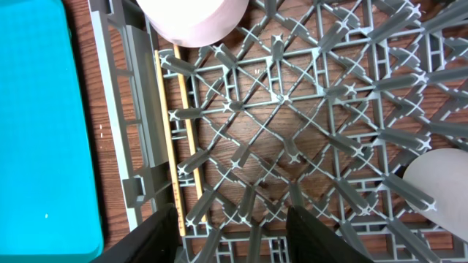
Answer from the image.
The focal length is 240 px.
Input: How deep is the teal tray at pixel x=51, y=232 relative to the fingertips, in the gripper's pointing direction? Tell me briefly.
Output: About 0.198 m, forward only.
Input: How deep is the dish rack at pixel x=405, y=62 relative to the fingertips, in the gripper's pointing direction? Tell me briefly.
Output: About 0.183 m, forward only.
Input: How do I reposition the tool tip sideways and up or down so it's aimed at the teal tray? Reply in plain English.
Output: 0.288 m to the left and 0.231 m down, then it's aligned.
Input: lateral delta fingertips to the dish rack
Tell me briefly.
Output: 0.181 m to the right or so.
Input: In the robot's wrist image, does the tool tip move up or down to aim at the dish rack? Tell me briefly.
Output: Go up.
